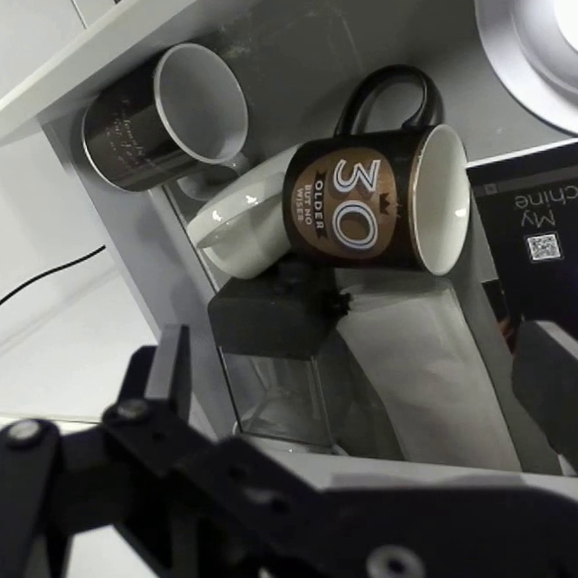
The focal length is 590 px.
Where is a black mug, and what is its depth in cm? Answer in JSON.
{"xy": [375, 195], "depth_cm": 33.8}
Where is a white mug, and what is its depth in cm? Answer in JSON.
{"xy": [235, 228], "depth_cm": 43.6}
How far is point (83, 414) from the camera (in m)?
0.594
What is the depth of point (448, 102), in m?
0.372
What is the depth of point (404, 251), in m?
0.338
